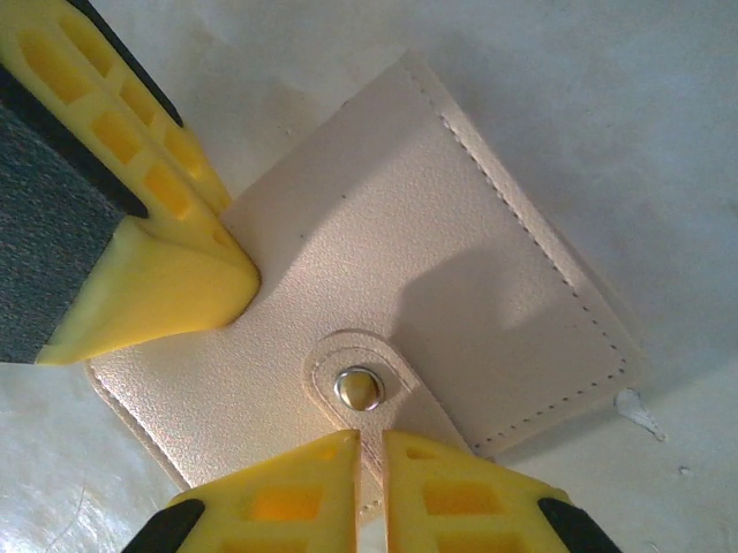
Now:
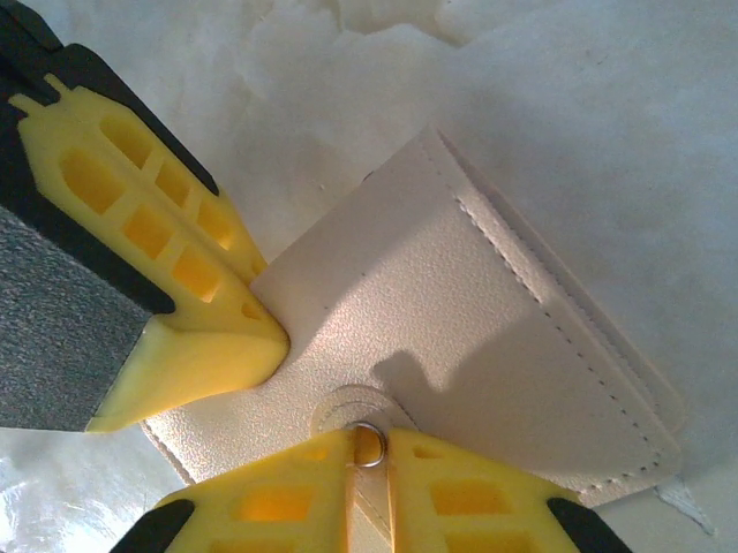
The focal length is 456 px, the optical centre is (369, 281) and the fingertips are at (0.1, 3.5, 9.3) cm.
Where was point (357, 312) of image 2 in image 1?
[336, 239]
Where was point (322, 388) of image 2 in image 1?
[295, 324]
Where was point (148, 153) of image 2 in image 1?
[110, 65]
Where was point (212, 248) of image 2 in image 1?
[181, 172]
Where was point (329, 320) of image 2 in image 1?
[304, 250]
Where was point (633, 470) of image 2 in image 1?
[602, 379]
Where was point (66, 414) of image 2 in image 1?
[14, 340]
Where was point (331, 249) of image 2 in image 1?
[309, 174]
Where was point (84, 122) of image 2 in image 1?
[42, 12]
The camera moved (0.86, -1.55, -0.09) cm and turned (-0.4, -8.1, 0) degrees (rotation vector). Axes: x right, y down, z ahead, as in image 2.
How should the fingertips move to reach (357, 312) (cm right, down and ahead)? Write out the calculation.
In image 1: (336, 239)
Lens distortion: small
With the camera's turn undone = (336, 239) rotated by (0.4, 8.1, 0) degrees = (401, 236)
Disparity in y = 236 - 312 = -76 px
Pixels from centre = 236 - 281 = -45 px
Depth = (focal length × move down - pixels from centre × move ahead) / disparity = (456 × (-1.55) - (-45) × (-0.09)) / (-76) = (-706.8 - 4.05) / (-76) = -710.85 / (-76) = 9.4 cm
Right of the camera = (x - centre x) × depth / focal length = (357 - 369) × 9.4 / 456 = -0.2 cm
Down from the camera = (y - centre y) × depth / focal length = (312 - 281) × 9.4 / 456 = 0.6 cm
From the fingertips = (right, down, depth) - fingertips = (-0.2, 0.6, 9.4) - (0.1, 3.5, 9.3) = (-0.3, -2.9, 0.1) cm
Between the fingers? no
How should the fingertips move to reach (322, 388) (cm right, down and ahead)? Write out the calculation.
In image 1: (295, 324)
Lens distortion: small
With the camera's turn undone = (295, 324) rotated by (0.4, 8.1, 0) degrees = (360, 320)
Disparity in y = 320 - 388 = -68 px
Pixels from centre = 320 - 281 = 39 px
Depth = (focal length × move down - pixels from centre × move ahead) / disparity = (456 × (-1.55) - 39 × (-0.09)) / (-68) = (-706.8 - (-3.51)) / (-68) = -703.29 / (-68) = 10.3 cm
Right of the camera = (x - centre x) × depth / focal length = (322 - 369) × 10.3 / 456 = -1.1 cm
Down from the camera = (y - centre y) × depth / focal length = (388 - 281) × 10.3 / 456 = 2.4 cm
From the fingertips = (right, down, depth) - fingertips = (-1.1, 2.4, 10.3) - (0.1, 3.5, 9.3) = (-1.2, -1.1, 1.0) cm
Between the fingers? maybe
